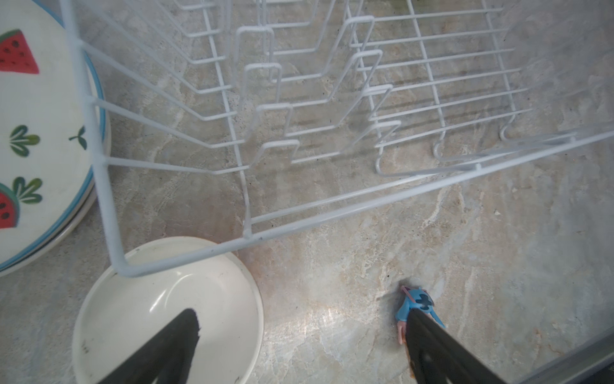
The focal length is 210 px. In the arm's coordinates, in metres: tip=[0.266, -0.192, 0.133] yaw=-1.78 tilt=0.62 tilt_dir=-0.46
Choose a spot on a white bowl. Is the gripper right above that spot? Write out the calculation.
White bowl: at (165, 299)
Going straight down, the gripper lands at: (278, 269)
Gap right in the picture ≈ -0.102 m
Gap up in the picture ≈ -0.021 m
Picture right, in the arm's axes = (cos(yaw), sin(yaw)) = (cos(-1.78), sin(-1.78)) = (-0.208, -0.978)
Picture up, in the arm's axes = (-sin(yaw), cos(yaw)) = (0.978, -0.208)
Move = gap right × picture right + gap up × picture up = -0.102 × (-0.208, -0.978) + (-0.021) × (0.978, -0.208) = (0.001, 0.104) m
Target = tip + move = (0.266, -0.192) + (0.001, 0.104) = (0.267, -0.088) m
Length of the move = √(0.001² + 0.104²) = 0.104 m
Lined up (within 0.02 m)? 0.104 ≥ 0.02, so no
